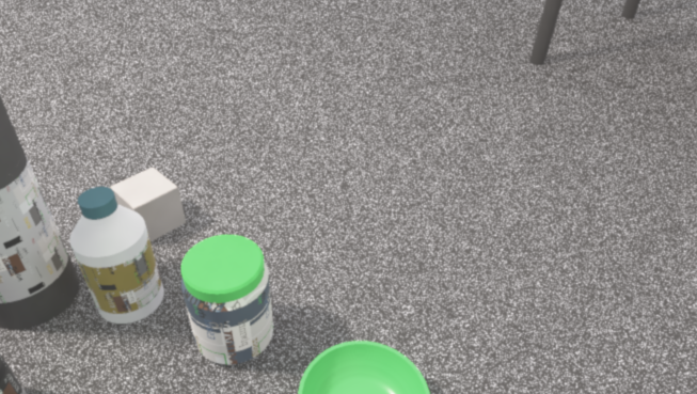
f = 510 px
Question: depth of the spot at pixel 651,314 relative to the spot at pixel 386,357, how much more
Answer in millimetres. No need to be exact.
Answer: 80

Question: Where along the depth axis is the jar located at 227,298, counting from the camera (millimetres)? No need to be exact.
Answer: 402

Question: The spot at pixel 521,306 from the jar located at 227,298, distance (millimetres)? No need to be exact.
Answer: 298

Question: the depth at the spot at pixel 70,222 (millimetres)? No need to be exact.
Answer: 597

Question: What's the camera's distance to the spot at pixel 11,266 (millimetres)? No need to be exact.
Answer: 432

